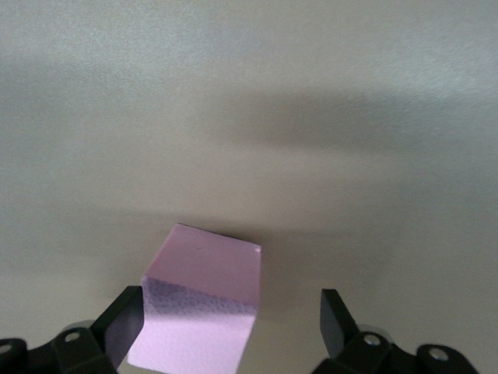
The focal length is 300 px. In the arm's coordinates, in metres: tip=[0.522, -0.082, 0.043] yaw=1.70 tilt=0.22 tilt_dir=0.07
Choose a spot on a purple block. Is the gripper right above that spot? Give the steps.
Purple block: at (201, 280)
Where the gripper would land: (232, 304)
Offset right in the image ≈ -0.016 m
Offset up in the image ≈ 0.018 m
Image right, in the arm's axes = (cos(yaw), sin(yaw)) = (cos(1.70), sin(1.70)) = (-0.129, 0.992)
Image up, in the arm's axes = (-sin(yaw), cos(yaw)) = (-0.992, -0.129)
Move = offset right · image right + offset up · image up = -0.016 · (-0.129, 0.992) + 0.018 · (-0.992, -0.129) = (-0.016, -0.018) m
New position = tip + move = (0.522, -0.082) + (-0.016, -0.018) = (0.506, -0.100) m
Length of the move = √((-0.016)² + (-0.018)²) = 0.024 m
Lined up (within 0.02 m)? 0.024 ≥ 0.02, so no
